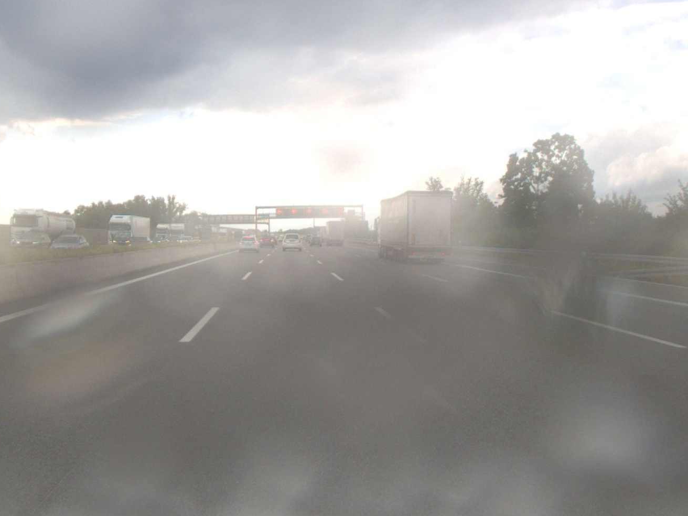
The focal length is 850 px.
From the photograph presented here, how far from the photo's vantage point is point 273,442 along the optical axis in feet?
20.7

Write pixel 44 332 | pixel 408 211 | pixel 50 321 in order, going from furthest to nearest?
1. pixel 408 211
2. pixel 50 321
3. pixel 44 332

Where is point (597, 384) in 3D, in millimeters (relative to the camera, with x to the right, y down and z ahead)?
(2605, 1241, 8904)

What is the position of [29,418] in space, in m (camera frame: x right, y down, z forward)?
(-2.64, 1.29, 7.04)

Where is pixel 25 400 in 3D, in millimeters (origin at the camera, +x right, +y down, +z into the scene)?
(-2946, 1258, 7748)

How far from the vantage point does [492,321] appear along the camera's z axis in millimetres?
15507

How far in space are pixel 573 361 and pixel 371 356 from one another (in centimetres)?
254

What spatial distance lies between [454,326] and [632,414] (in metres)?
7.01

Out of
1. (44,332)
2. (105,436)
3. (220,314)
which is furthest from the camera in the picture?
(220,314)

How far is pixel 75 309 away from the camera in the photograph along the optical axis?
17.3m

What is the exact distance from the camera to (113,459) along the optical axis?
227 inches

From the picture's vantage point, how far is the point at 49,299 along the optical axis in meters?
19.5

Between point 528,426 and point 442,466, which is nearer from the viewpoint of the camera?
point 442,466

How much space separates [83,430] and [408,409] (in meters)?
2.77

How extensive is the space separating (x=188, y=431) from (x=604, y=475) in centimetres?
307

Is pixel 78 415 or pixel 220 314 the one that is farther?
pixel 220 314

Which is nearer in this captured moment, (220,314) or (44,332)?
(44,332)

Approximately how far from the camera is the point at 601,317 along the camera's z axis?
1673 cm

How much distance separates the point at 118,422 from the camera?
6938mm

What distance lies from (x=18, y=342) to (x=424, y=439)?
294 inches

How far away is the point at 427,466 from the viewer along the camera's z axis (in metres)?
5.74

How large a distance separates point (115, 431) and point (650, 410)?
4.67 m

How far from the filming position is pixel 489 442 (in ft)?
21.0
